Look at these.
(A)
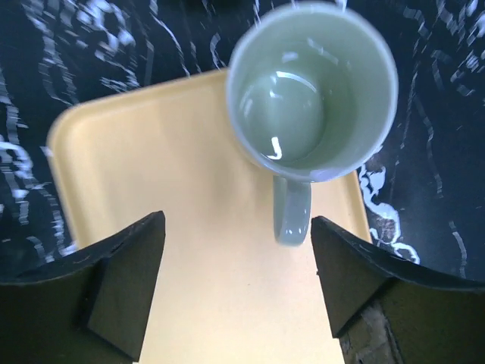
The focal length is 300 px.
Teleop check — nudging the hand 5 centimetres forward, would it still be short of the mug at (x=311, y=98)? Yes.
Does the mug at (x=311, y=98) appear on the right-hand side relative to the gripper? Yes.
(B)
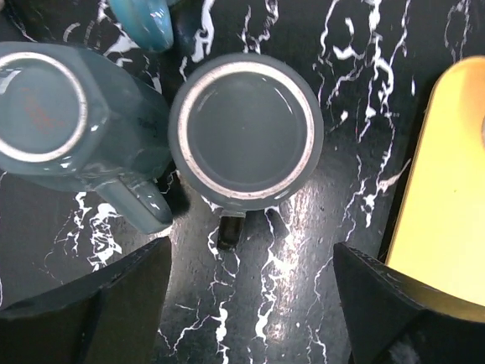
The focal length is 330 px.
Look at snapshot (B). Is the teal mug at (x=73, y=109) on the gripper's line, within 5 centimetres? No.
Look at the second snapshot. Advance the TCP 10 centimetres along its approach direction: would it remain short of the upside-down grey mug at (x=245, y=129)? No.
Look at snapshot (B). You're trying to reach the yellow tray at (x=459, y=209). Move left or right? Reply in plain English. The yellow tray at (x=459, y=209) lies to the gripper's right.
